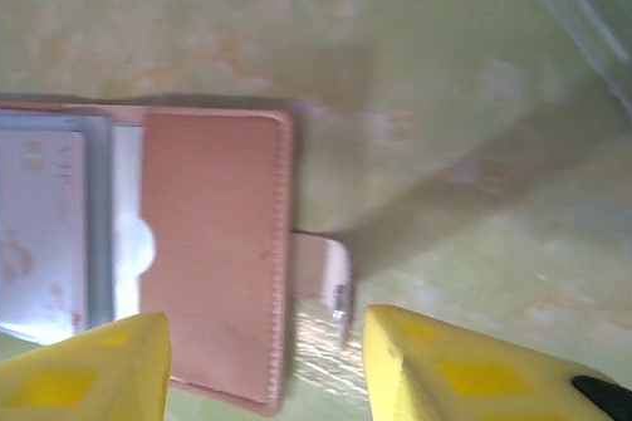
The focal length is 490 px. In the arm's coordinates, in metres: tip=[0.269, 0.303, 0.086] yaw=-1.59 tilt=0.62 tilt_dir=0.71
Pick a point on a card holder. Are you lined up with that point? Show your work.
Card holder: at (216, 254)
Spot straight below the gripper: (360, 253)
Gap right in the image ~ -0.053 m
Gap up in the image ~ -0.004 m
Image right, in the arm's axes = (cos(yaw), sin(yaw)) = (cos(-1.59), sin(-1.59)) = (-0.019, -1.000)
Image up, in the arm's axes = (-sin(yaw), cos(yaw)) = (1.000, -0.019)
Move = gap right * image right + gap up * image up = -0.053 * (-0.019, -1.000) + (-0.004) * (1.000, -0.019) = (-0.003, 0.053) m
Goal = tip + move = (0.269, 0.303) + (-0.003, 0.053) = (0.266, 0.356) m
Distance to move = sqrt((-0.003)**2 + 0.053**2) = 0.053 m
Lined up (within 0.02 m)? 0.053 >= 0.02, so no
